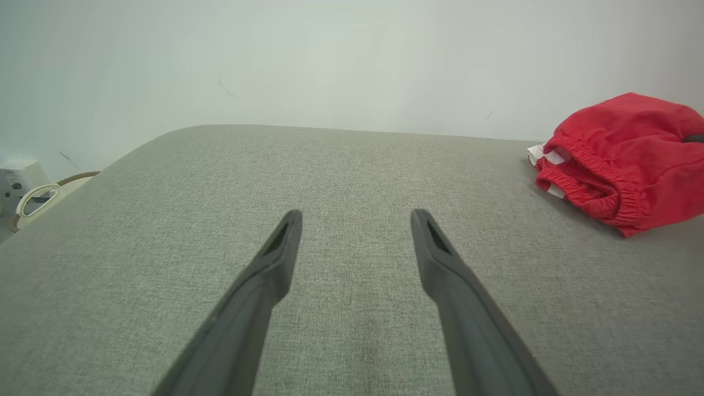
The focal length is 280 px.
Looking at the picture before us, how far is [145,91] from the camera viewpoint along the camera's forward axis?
1.780 ft

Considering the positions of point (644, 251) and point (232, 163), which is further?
point (232, 163)

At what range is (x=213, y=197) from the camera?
254 millimetres

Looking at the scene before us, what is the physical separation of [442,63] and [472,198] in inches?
14.38

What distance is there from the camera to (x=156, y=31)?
486 mm

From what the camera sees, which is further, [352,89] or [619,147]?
[352,89]

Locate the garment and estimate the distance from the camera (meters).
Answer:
(623,160), 0.237 meters

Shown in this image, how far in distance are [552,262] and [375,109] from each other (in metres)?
0.439

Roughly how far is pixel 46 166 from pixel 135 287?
0.765m

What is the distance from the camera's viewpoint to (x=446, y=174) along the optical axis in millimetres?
302

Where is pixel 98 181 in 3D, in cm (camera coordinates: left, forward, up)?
(28.2, 29.2, 1.8)

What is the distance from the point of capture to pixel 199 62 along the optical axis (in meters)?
0.515

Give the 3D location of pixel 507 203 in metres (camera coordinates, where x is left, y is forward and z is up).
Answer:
(-0.149, 0.262, -0.005)

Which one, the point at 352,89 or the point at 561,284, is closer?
the point at 561,284

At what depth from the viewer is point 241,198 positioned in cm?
25.3

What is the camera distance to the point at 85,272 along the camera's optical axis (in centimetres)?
18.8

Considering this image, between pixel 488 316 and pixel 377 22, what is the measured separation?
0.541 meters

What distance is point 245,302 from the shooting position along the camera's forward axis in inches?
2.64
